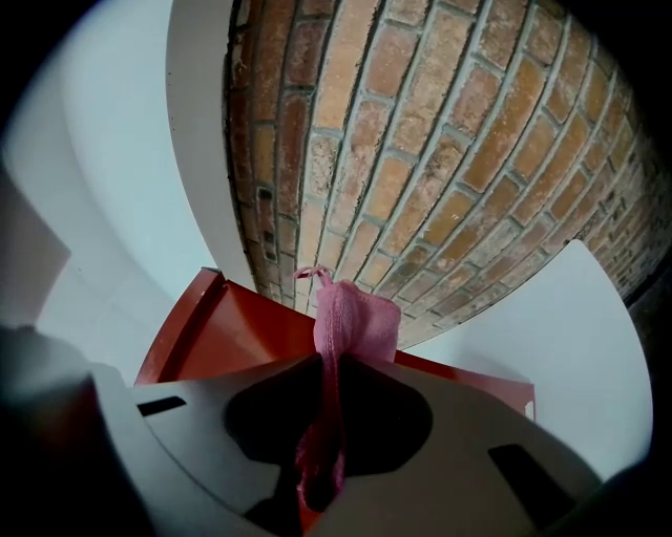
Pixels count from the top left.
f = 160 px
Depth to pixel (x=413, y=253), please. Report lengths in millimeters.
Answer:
around 308 mm
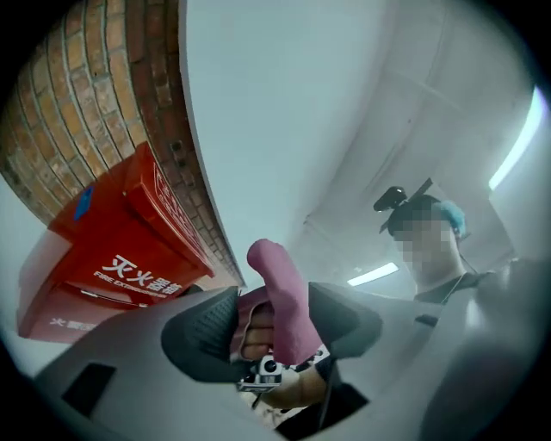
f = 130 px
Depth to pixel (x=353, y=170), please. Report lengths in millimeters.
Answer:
around 1588 mm
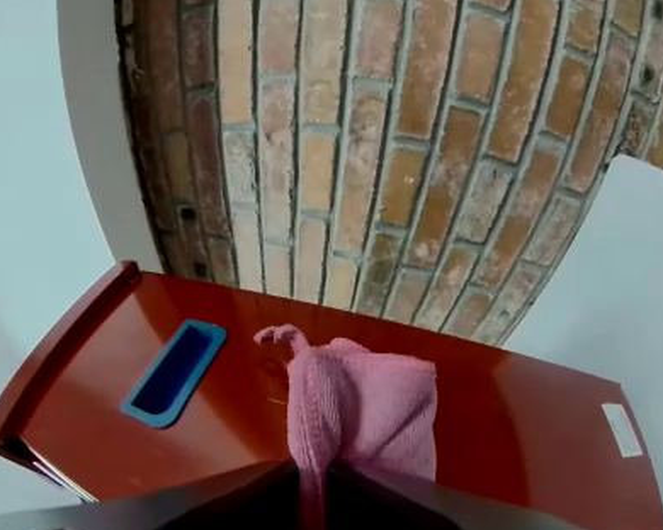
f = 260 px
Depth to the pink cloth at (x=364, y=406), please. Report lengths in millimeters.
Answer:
around 100 mm
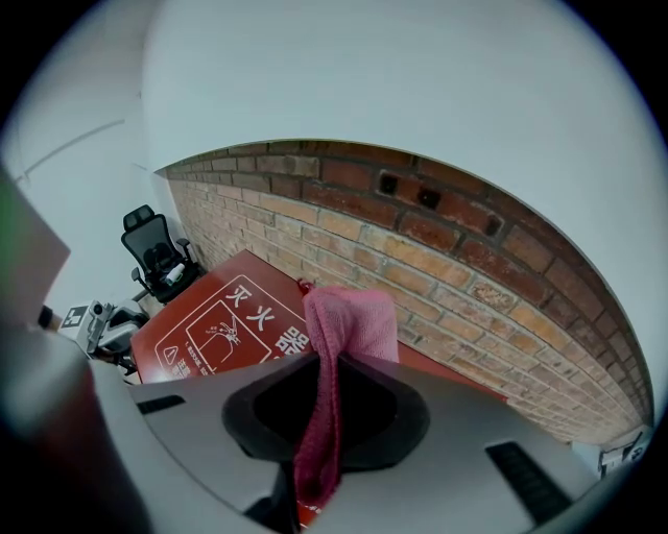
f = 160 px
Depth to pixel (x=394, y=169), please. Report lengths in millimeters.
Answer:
around 237 mm
